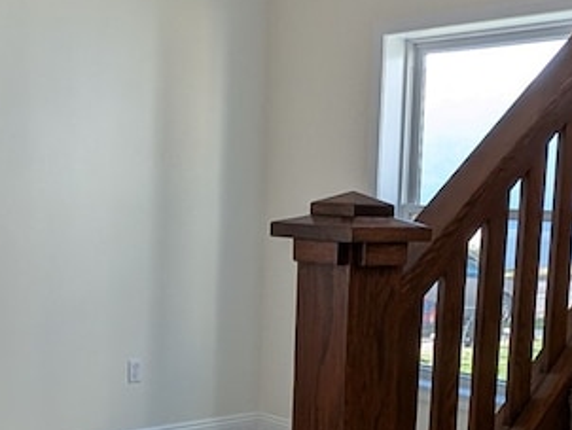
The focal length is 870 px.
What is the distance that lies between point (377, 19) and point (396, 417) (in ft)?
9.01

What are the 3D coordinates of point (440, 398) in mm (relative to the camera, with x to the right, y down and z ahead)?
(292, 347, 1670)

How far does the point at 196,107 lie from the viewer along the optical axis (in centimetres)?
424

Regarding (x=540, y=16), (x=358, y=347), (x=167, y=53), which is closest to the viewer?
(x=358, y=347)

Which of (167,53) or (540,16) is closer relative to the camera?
(540,16)

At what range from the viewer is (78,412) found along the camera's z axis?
394 centimetres

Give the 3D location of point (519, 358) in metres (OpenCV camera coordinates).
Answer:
(0.48, 0.29, 1.80)

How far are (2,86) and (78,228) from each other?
71cm

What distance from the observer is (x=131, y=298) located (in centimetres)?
409

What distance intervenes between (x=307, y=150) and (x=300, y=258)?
2852 millimetres

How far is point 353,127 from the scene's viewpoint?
13.5 ft

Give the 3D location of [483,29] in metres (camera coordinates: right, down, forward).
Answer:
(0.85, -0.80, 3.69)

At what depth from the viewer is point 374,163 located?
402 cm

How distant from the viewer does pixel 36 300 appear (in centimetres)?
377

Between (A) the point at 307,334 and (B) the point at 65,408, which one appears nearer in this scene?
(A) the point at 307,334

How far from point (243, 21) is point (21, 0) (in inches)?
46.7

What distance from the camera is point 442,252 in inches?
62.0

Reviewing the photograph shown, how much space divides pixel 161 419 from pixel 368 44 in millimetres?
2049

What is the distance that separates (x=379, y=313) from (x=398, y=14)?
105 inches

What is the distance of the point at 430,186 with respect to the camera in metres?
4.01

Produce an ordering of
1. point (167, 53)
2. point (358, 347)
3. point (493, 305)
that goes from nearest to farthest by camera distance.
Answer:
point (358, 347) < point (493, 305) < point (167, 53)

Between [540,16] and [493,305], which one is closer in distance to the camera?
[493,305]

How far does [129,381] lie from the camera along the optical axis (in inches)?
162
